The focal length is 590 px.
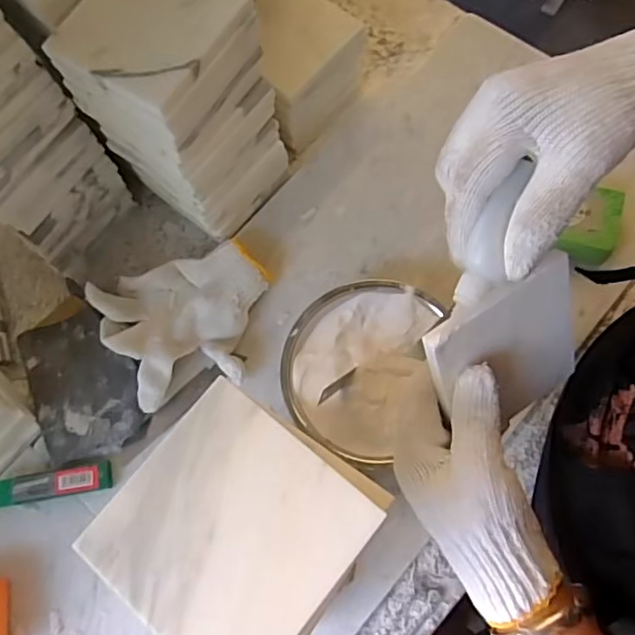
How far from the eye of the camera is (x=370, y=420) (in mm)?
456

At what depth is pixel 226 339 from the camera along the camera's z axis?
1.707 ft

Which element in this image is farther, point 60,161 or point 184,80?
point 60,161

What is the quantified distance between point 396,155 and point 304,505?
0.408 m

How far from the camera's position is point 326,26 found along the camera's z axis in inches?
20.69

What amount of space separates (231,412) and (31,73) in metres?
0.300

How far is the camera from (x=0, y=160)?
42.7 cm

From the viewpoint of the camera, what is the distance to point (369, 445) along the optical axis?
459 millimetres

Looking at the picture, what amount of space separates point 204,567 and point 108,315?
1.007 ft

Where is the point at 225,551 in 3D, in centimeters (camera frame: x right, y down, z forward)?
(-4.0, 10.2, 25.6)

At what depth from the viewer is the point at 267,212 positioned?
0.562 m

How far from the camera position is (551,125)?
282mm

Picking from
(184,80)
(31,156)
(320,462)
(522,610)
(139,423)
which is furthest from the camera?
(139,423)

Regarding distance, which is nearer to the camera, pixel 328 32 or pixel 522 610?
pixel 522 610

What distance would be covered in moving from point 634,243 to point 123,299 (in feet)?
1.559

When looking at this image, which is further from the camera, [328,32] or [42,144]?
[328,32]

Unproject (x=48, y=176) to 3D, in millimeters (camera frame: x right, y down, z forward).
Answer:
(-221, -115, 478)

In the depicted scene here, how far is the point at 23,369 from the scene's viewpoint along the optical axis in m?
0.556

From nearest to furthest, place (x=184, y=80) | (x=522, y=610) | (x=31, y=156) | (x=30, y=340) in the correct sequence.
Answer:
(x=522, y=610) < (x=184, y=80) < (x=31, y=156) < (x=30, y=340)

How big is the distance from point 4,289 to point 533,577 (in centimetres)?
52.7

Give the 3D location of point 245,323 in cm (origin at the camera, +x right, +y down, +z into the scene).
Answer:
(-6.4, 0.5, 52.0)

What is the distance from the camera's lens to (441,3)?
2.121 ft

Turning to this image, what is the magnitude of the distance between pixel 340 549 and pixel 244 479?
0.052m
